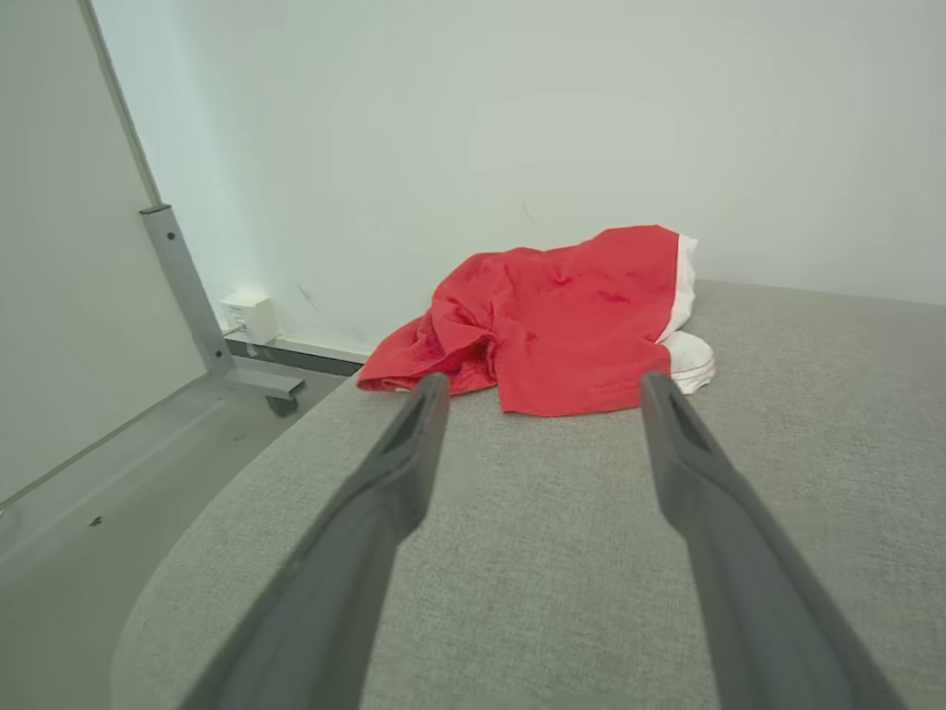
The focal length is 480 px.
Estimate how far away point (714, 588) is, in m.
0.073
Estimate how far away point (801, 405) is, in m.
0.298
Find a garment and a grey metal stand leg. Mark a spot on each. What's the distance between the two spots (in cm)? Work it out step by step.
Garment: at (554, 320), depth ≈ 39.9 cm
Grey metal stand leg: at (204, 317), depth ≈ 82.4 cm
Difference across the image ≈ 60.4 cm
Depth difference = 82.4 − 39.9 = 42.5 cm
Straight-line distance = √(difference across the image² + depth difference²) = √(60.4² + 42.5²) = 73.9 cm
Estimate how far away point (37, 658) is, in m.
0.553
